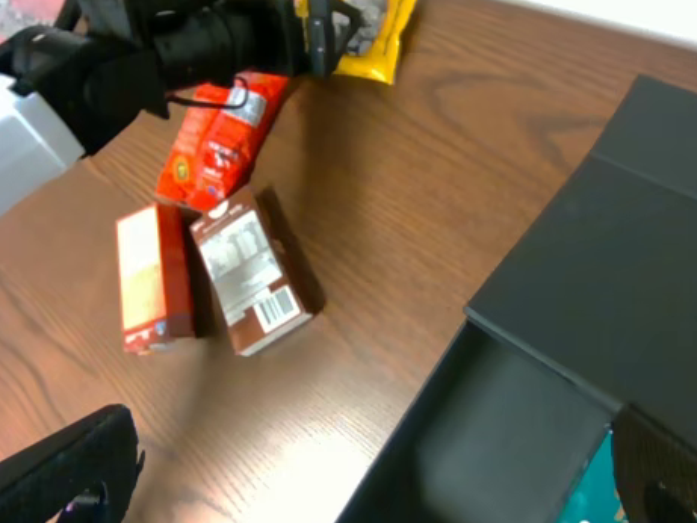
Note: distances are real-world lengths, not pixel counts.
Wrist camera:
Prompt: Give me the direct distance from the spot at (27,147) to the spot at (374,395).
Response: About 0.302 meters.

Prompt: Give me the direct distance from the spot at (80,404) to the spot at (504,514).
Response: About 0.453 meters.

Prompt: Give me the direct distance from the spot at (241,300) to the spot at (118,393).
Response: About 0.193 meters.

Prompt: closer to camera: the spot at (118,393) or the spot at (504,514)?
Response: The spot at (504,514), by the look of it.

Prompt: Is the gap between the camera and the spot at (80,404) smaller than 1.3 meters? Return a boolean.
Response: true

